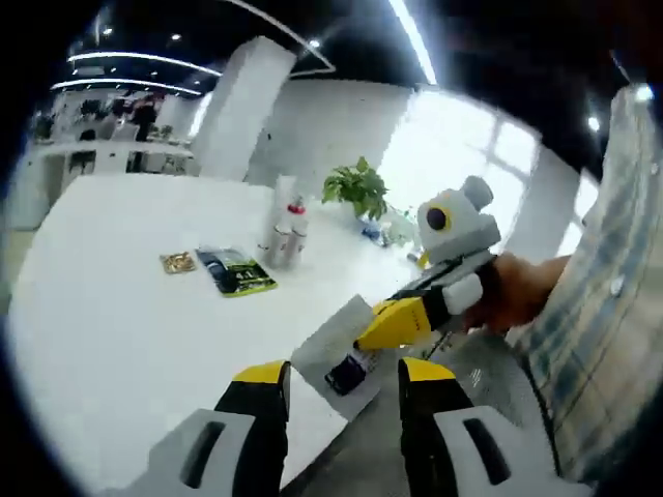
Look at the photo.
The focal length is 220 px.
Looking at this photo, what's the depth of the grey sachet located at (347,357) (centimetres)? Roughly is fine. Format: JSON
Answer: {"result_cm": 13}
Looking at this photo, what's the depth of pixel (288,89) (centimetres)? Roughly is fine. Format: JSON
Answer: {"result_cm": 290}
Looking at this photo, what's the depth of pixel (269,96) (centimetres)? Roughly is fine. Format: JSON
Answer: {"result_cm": 217}
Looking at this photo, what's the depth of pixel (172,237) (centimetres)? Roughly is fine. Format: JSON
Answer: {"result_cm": 36}
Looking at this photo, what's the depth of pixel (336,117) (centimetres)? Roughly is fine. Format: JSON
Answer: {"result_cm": 265}
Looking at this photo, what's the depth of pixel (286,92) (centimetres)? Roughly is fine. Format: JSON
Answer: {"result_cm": 292}
